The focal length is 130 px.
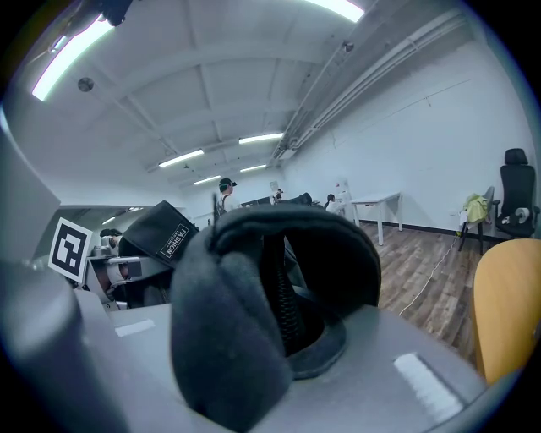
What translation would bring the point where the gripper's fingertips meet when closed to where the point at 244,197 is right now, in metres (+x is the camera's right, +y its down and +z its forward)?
(-1.143, -0.969, 5.644)

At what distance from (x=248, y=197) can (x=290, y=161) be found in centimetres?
261.2

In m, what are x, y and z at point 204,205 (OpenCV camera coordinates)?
(-3.049, -0.574, 5.541)

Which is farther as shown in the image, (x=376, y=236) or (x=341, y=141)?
(x=341, y=141)

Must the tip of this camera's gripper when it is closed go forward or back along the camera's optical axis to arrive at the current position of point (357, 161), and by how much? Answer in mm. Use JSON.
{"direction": "forward", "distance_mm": 2452}

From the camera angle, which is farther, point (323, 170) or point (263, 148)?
point (263, 148)

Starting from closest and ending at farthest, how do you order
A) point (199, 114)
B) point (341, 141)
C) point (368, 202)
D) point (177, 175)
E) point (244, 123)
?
point (368, 202), point (199, 114), point (341, 141), point (244, 123), point (177, 175)

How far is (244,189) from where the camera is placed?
18.846 feet

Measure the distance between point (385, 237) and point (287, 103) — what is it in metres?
3.949

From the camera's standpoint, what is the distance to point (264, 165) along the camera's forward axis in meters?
5.560

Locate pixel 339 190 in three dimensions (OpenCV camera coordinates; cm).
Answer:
(191.0, -73.4, 321.3)

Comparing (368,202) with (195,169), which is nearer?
(368,202)

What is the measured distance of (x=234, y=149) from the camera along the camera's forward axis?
4.447m

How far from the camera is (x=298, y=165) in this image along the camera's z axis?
516.9cm

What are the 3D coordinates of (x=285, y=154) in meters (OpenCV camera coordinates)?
(0.633, -2.577, 4.879)

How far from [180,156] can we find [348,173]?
14.073 ft

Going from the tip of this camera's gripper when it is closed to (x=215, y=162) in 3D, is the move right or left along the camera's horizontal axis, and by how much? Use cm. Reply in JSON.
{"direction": "left", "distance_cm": 230.1}

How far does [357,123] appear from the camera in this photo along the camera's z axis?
2.173 meters

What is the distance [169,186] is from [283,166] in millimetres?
5374

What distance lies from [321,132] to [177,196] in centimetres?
643.8

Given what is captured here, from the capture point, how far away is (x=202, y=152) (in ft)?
9.196

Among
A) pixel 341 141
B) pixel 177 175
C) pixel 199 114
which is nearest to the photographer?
pixel 199 114

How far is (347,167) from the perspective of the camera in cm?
290.9

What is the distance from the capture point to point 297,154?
498.3 centimetres

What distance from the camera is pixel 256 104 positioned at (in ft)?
8.593

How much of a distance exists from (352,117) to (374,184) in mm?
1661

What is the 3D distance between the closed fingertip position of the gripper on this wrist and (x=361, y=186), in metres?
3.505
